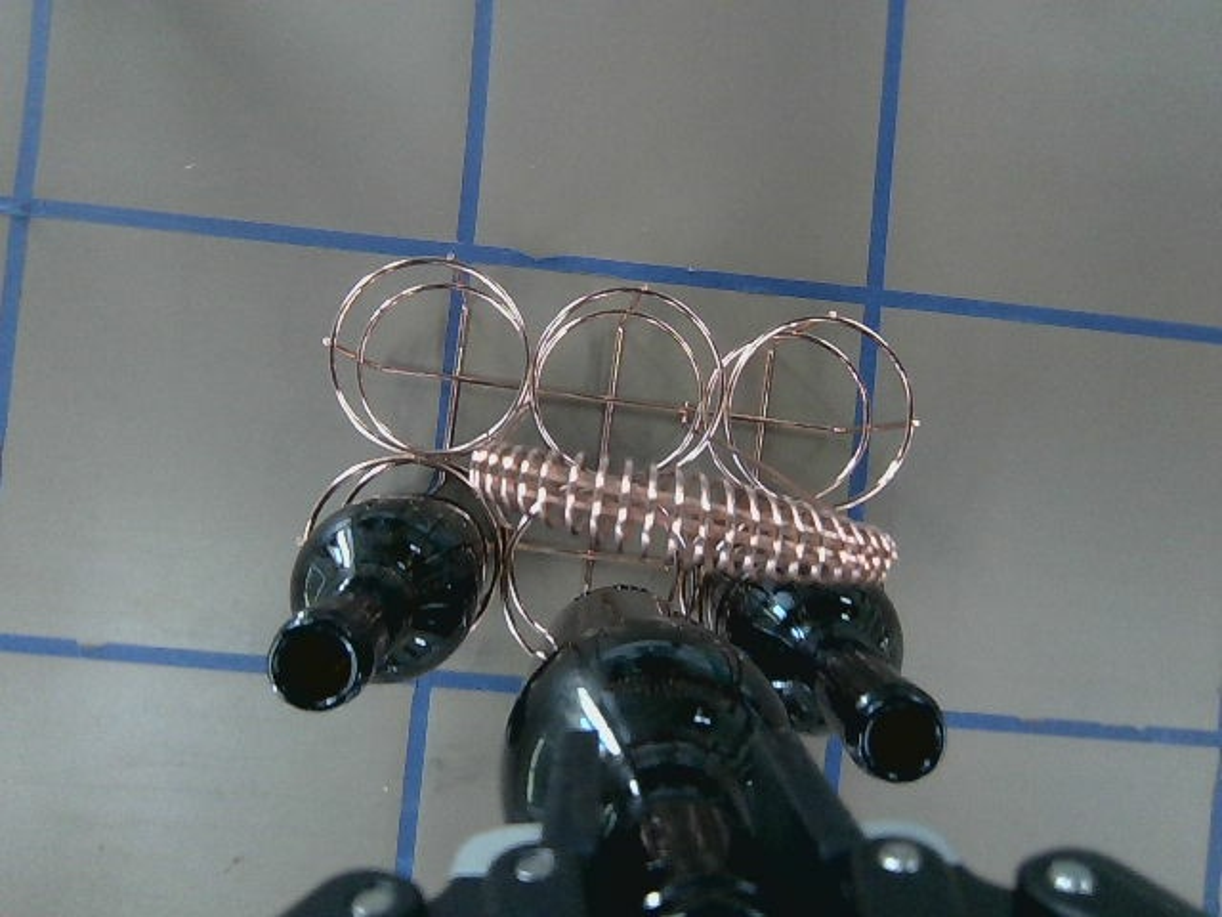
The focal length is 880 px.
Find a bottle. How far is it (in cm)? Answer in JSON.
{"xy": [392, 581], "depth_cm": 28.9}
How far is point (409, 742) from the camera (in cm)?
49.5
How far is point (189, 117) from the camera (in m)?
0.486
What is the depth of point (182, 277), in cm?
48.6
